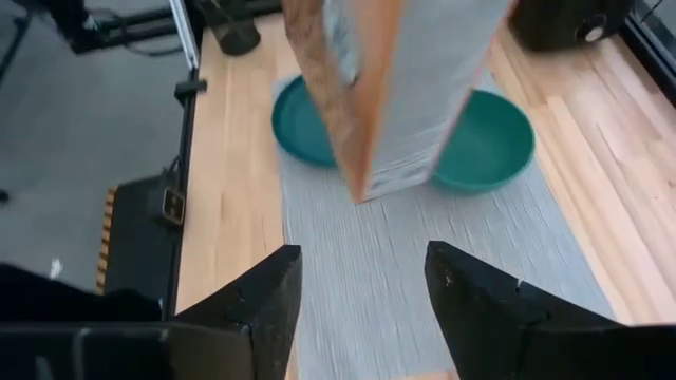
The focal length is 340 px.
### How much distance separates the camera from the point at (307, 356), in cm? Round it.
Approximately 40 cm

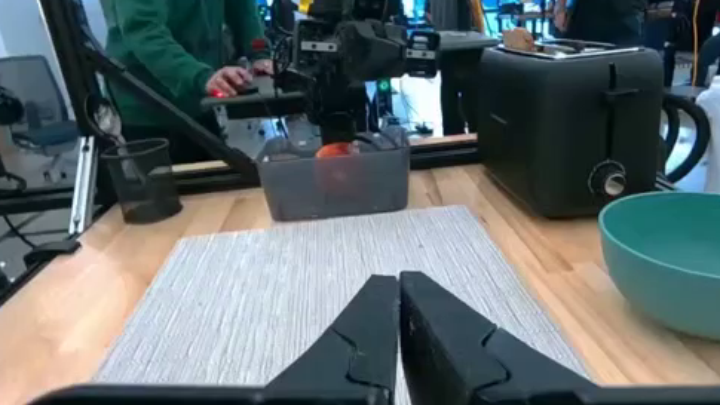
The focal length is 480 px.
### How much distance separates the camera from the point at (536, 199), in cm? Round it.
Approximately 54 cm

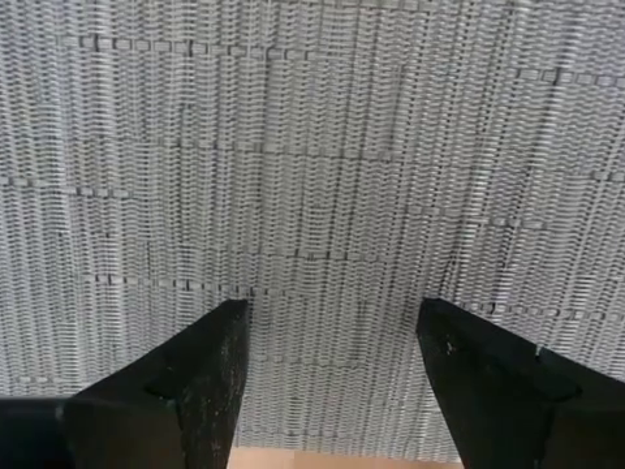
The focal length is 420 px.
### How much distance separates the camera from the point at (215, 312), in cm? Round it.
Approximately 9 cm

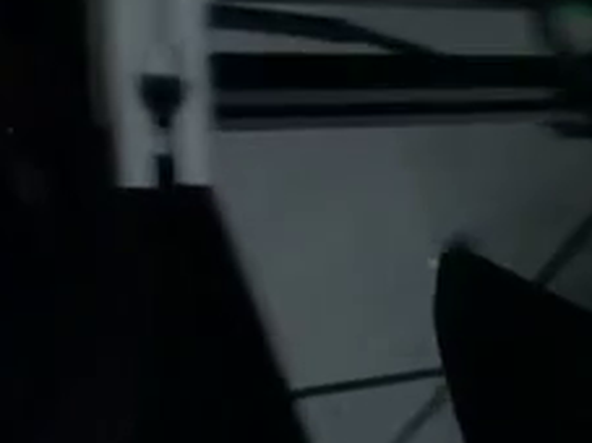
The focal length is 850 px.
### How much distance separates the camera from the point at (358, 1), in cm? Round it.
Approximately 26 cm

